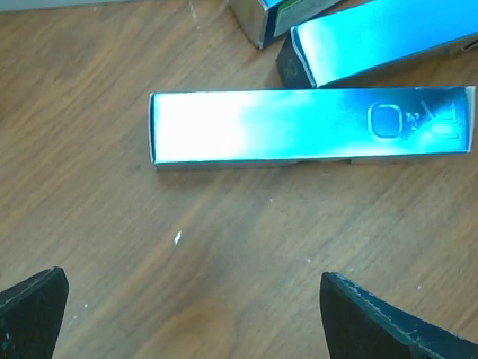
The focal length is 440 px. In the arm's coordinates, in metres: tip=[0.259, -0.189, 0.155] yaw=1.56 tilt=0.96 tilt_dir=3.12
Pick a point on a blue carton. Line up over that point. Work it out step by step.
Blue carton: at (472, 8)
Where the gripper would land: (196, 270)
Gap right in the image ~ 0.168 m
Gap up in the image ~ 0.160 m
Image right, in the arm's axes = (cos(yaw), sin(yaw)) = (cos(1.56), sin(1.56)) = (0.011, 1.000)
Image up, in the arm's axes = (-sin(yaw), cos(yaw)) = (-1.000, 0.011)
Move = gap right * image right + gap up * image up = 0.168 * (0.011, 1.000) + 0.160 * (-1.000, 0.011) = (-0.158, 0.170) m
Target = tip + move = (0.259, -0.189) + (-0.158, 0.170) = (0.101, -0.019) m
Distance to move = sqrt((-0.158)**2 + 0.170**2) = 0.232 m
Lined up before moving (within 0.02 m)? 0.232 >= 0.02, so no
